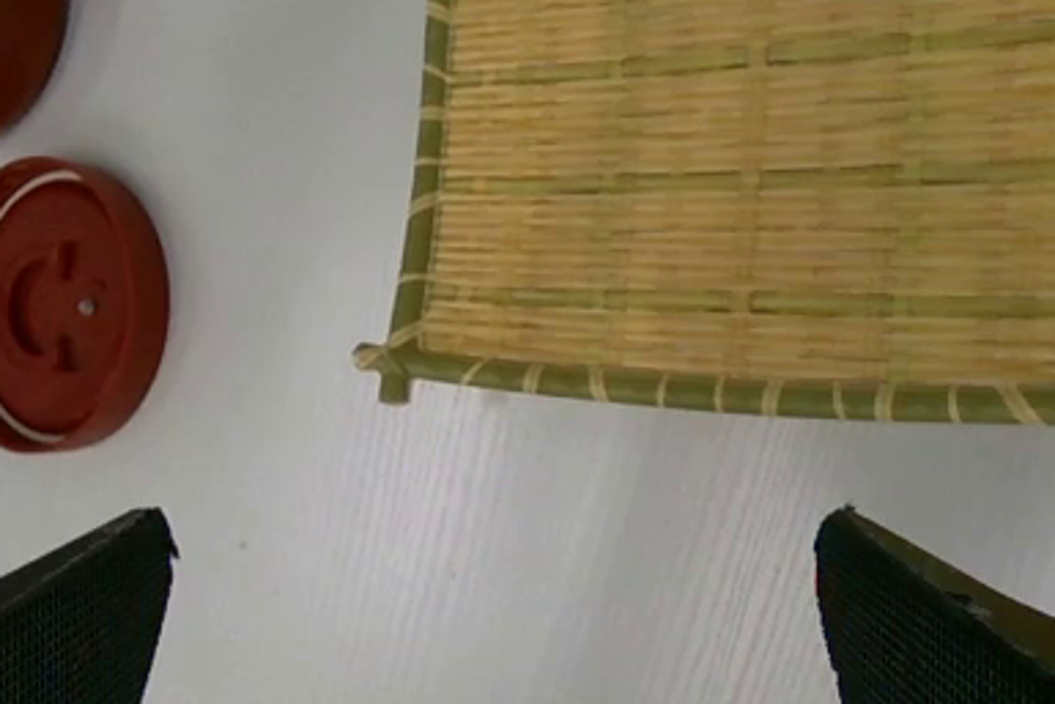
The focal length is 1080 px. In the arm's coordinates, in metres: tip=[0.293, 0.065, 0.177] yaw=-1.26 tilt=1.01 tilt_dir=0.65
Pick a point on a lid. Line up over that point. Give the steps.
Lid: at (53, 308)
Going straight down, the gripper lands at: (774, 487)
Gap right in the picture ≈ -0.292 m
Gap up in the picture ≈ 0.064 m
Picture right, in the arm's axes = (cos(yaw), sin(yaw)) = (cos(-1.26), sin(-1.26)) = (0.306, -0.952)
Picture up, in the arm's axes = (-sin(yaw), cos(yaw)) = (0.952, 0.306)
Move = gap right × picture right + gap up × picture up = -0.292 × (0.306, -0.952) + 0.064 × (0.952, 0.306) = (-0.028, 0.298) m
Goal = tip + move = (0.293, 0.065) + (-0.028, 0.298) = (0.265, 0.363) m
Distance to move = √((-0.028)² + 0.298²) = 0.299 m
Lined up before the move (within 0.02 m)? 0.299 ≥ 0.02, so no
